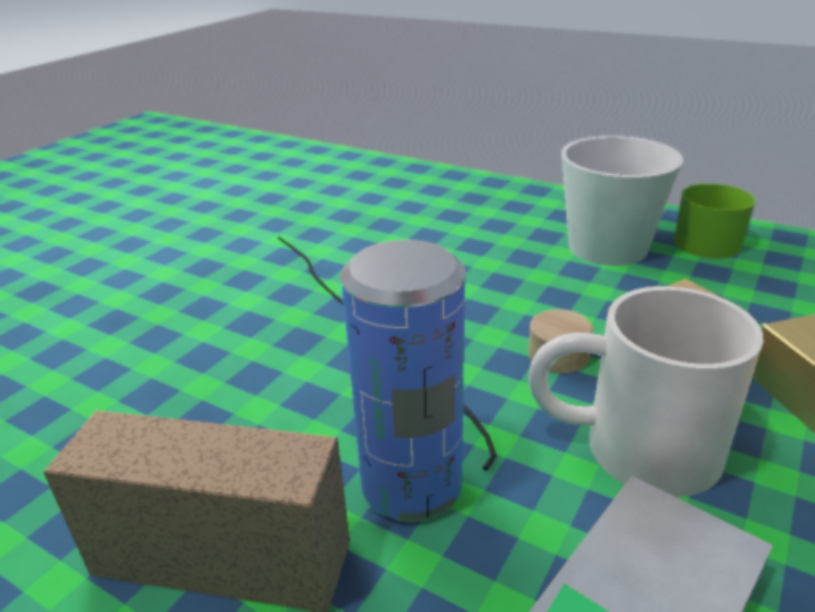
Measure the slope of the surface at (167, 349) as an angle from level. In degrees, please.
0°
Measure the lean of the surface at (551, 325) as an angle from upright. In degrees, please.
90°
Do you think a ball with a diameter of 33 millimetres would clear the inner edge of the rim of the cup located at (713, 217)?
Yep
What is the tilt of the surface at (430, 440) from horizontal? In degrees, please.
90°
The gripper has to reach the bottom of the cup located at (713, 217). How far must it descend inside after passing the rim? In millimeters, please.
36 millimetres
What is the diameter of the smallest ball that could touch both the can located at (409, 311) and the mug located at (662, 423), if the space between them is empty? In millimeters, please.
45 millimetres
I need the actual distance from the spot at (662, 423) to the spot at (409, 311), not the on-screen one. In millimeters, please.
144 millimetres
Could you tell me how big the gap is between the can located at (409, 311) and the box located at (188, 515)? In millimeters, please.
19 millimetres
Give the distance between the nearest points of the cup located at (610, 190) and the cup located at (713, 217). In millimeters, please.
18 millimetres
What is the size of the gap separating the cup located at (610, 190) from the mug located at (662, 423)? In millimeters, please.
159 millimetres
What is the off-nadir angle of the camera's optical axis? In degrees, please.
58°
